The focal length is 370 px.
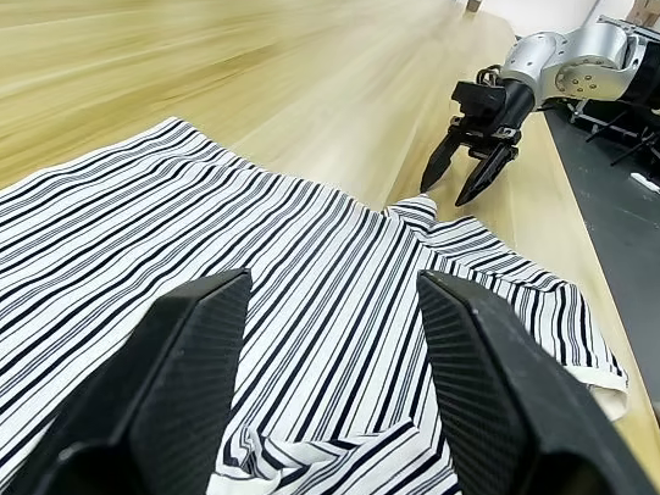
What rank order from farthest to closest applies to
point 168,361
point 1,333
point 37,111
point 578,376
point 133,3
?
point 133,3 > point 37,111 > point 578,376 > point 1,333 > point 168,361

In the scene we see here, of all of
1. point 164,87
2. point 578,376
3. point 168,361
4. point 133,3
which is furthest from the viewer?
point 133,3

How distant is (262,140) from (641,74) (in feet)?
1.230

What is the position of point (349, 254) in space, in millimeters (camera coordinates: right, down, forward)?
(15, 5, 287)

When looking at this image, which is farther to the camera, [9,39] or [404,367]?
[9,39]

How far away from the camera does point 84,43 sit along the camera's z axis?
0.448m

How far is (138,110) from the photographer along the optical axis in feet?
1.217

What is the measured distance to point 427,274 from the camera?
0.304 feet

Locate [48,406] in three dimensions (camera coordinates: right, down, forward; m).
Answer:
(-0.125, 0.071, 0.168)

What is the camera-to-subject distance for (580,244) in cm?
39.8

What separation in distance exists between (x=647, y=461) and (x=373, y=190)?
291 millimetres

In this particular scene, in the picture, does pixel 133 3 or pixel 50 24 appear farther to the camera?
pixel 133 3

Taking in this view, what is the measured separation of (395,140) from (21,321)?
1.356 ft

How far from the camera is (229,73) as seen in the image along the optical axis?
0.493m

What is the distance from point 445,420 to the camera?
7.8 centimetres

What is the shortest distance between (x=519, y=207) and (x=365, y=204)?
0.206m

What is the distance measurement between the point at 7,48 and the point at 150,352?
505mm

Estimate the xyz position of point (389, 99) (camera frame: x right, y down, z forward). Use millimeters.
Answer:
(94, -232, 583)

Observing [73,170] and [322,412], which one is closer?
[322,412]

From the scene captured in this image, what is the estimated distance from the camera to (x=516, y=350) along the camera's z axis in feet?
0.196

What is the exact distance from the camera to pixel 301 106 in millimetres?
477

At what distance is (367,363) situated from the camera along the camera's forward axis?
0.718 feet

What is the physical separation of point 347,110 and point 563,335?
380 millimetres
